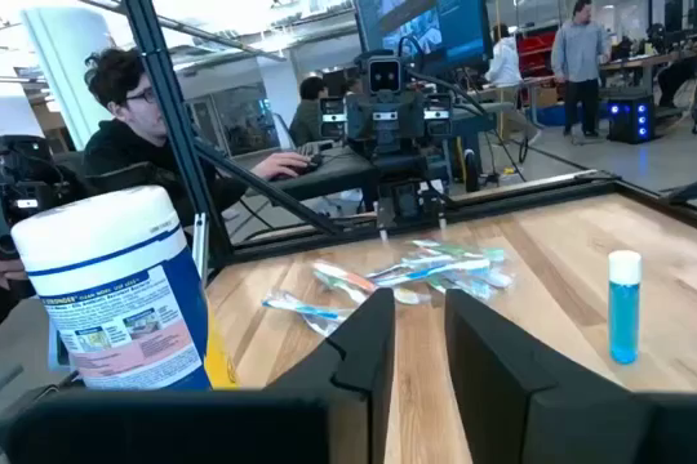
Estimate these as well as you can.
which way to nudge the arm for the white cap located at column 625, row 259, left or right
right
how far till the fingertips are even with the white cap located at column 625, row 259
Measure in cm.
20.0
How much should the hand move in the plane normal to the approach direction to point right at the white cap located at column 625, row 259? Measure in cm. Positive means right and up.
17.9, -7.7
